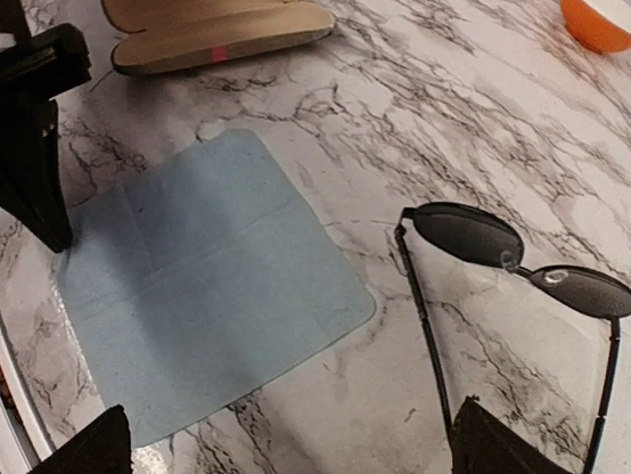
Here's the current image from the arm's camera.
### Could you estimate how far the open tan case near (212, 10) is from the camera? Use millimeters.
Estimated at 252mm.

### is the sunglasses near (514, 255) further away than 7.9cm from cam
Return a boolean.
True

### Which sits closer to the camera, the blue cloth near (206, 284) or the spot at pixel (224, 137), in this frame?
Looks like the blue cloth near (206, 284).

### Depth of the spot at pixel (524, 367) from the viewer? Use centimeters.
Looks like 18.1cm.

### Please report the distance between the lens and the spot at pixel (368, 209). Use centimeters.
21.2cm from the camera.

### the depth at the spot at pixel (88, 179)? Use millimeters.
Roughly 204mm from the viewpoint.

